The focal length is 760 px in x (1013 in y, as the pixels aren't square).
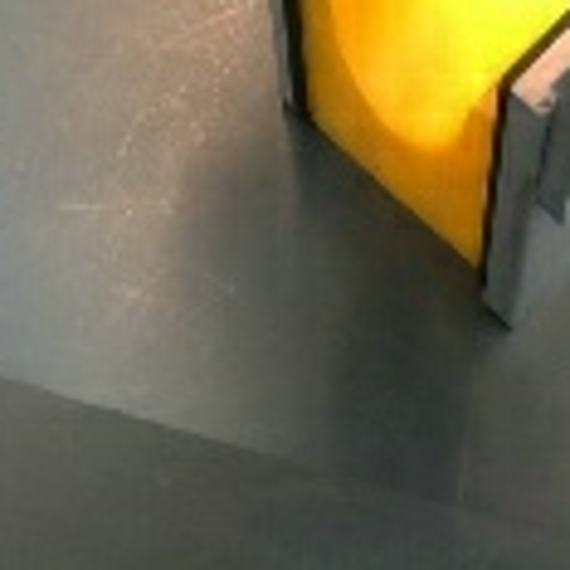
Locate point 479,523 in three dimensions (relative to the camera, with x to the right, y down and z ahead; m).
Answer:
(0.029, 0.026, 0.109)

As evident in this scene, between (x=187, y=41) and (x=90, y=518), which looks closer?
(x=90, y=518)

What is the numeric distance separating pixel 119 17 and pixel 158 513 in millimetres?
113

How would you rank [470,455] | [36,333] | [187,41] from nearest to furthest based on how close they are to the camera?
[470,455], [36,333], [187,41]

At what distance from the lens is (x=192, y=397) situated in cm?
13.2

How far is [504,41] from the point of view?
0.438 ft

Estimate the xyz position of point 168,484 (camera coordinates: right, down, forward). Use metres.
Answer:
(-0.015, 0.020, 0.101)

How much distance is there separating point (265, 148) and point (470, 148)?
4.8 centimetres

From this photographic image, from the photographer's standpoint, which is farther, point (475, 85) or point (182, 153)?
point (182, 153)

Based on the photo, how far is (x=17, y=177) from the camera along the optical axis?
0.527 feet

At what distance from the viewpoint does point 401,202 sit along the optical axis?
14.5 centimetres

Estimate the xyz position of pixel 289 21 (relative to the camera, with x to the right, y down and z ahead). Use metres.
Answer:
(0.001, -0.037, 0.146)

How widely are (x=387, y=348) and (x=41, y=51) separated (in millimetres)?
98

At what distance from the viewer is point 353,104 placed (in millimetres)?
143

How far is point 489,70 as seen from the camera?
0.132 m

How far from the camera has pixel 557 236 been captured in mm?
125

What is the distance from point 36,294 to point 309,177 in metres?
0.054

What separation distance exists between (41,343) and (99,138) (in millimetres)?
38

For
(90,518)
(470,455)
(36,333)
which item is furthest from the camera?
(36,333)

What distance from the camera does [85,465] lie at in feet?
0.335

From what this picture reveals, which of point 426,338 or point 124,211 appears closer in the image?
point 426,338

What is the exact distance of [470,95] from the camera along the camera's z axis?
130 millimetres
